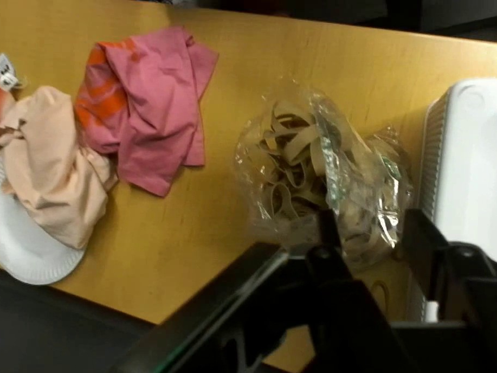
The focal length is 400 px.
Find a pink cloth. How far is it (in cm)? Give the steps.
Pixel: (163, 108)
Endpoints: (133, 184), (152, 32)
Size in pixels = √((152 - 133)² + (184 - 32)²) = 153 px
Actual size ≈ 20.9 cm
Distance = focal length × actual size / size in pixels = 400 × 20.9 / 153 = 54.6 cm
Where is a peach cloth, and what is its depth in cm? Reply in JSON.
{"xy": [57, 167], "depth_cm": 52.9}
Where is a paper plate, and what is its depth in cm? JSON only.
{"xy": [23, 244], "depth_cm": 64.3}
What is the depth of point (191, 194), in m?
0.565
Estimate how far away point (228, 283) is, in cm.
10.8
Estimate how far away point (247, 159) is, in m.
0.371
